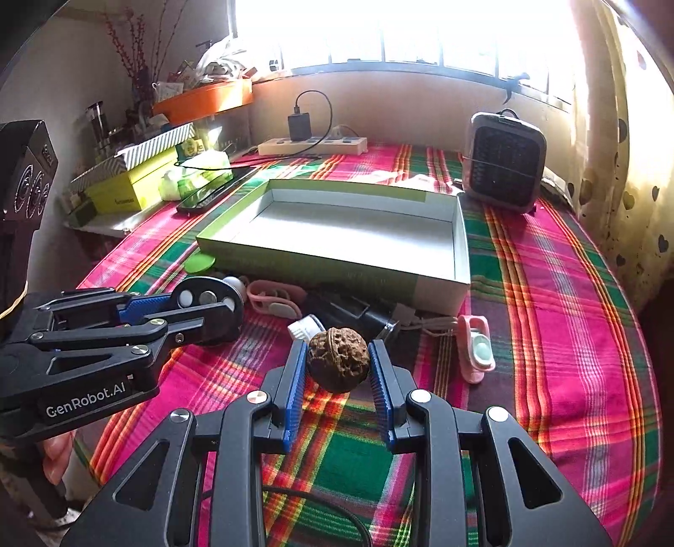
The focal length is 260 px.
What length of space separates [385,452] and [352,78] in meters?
0.71

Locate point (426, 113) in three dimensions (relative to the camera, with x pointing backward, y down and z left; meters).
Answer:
(-0.498, -0.406, -0.220)

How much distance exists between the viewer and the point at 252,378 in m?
0.16

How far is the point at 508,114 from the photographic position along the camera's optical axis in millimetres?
262

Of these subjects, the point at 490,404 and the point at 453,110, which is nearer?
the point at 490,404

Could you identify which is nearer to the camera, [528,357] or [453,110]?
[528,357]

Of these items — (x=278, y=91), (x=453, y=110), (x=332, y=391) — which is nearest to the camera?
(x=332, y=391)

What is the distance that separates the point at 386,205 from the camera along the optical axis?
11.65 inches

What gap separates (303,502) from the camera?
0.329ft

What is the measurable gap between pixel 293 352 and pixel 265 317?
0.10m

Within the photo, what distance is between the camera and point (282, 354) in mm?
173

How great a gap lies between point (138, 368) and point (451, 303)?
18.7cm

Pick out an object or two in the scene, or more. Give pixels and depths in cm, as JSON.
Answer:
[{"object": "heater", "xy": [504, 168], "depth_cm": 26.7}]

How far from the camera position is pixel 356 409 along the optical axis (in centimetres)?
14.1

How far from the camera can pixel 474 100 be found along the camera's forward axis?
428mm

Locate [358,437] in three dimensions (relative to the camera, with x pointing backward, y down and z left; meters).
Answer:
(-0.128, 0.088, -0.013)

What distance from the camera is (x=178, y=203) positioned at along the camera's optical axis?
399 millimetres

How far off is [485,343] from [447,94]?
23.29 inches
